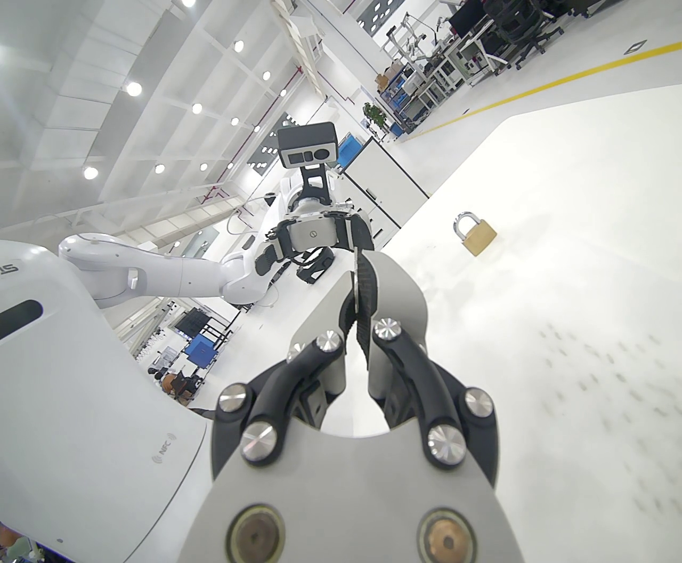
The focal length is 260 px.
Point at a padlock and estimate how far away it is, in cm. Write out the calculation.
Location: (481, 233)
Edges: (462, 241), (483, 220)
Size in pixels = sqrt((483 - 462)^2 + (241 - 220)^2) = 30 px
Real size ≈ 4.0 cm
Distance from the camera = focal length * real size / size in pixels = 260 * 4.0 / 30 = 34.7 cm
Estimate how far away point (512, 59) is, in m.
3.343
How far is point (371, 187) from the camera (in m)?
1.995
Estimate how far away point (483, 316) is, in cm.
29.0
